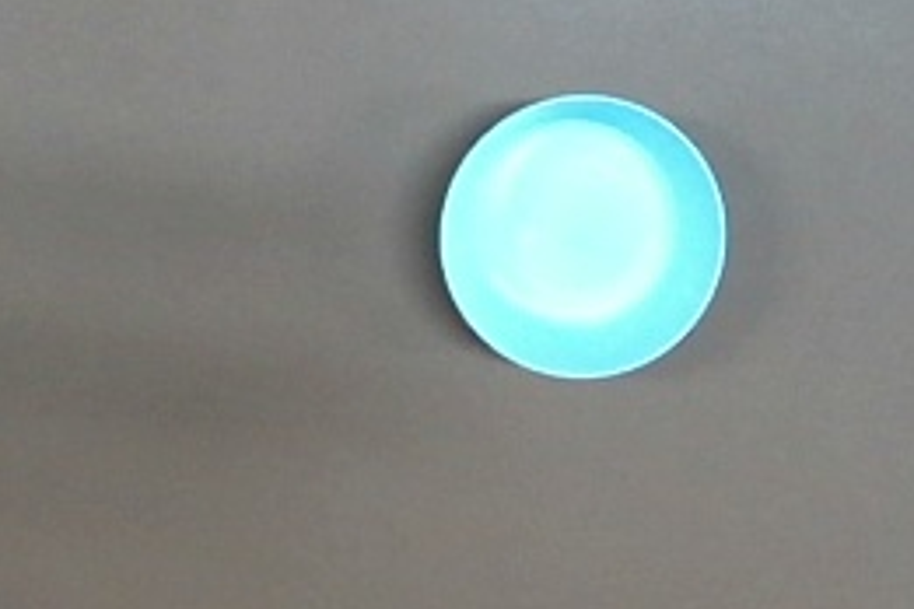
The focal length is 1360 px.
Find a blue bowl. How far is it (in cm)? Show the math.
Position in the image: (579, 239)
Edge pixels: (442, 236), (723, 236)
Size in the image = 723 - 442 = 281 px
True size ≈ 12.1 cm
Depth = focal length · true size / size in the image = 1360 · 12.1 / 281 = 58.6 cm
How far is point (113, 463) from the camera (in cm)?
63.0
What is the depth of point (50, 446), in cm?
63.0
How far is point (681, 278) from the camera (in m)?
0.594
